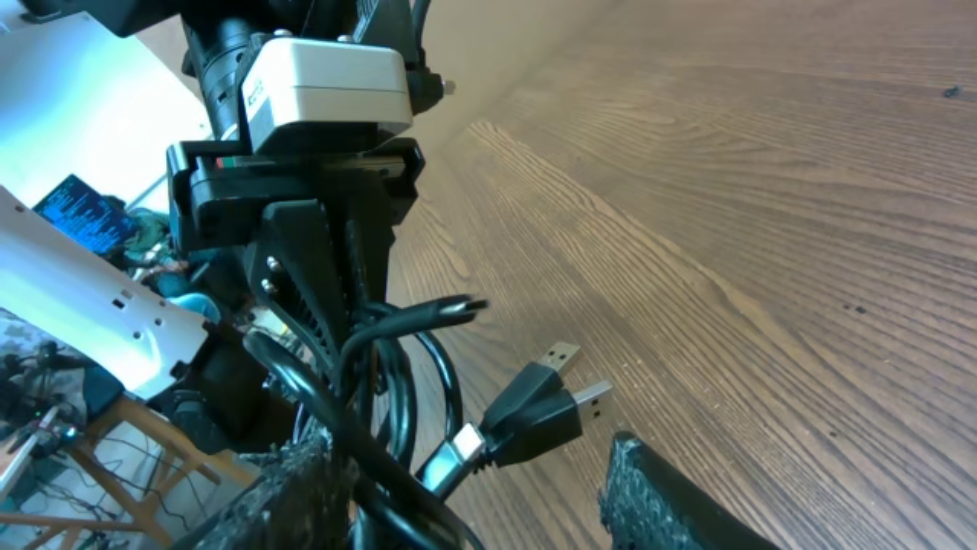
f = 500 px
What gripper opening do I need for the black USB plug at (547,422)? ~15 mm
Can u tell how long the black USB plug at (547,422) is ~43 mm
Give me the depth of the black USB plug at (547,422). ~146 mm
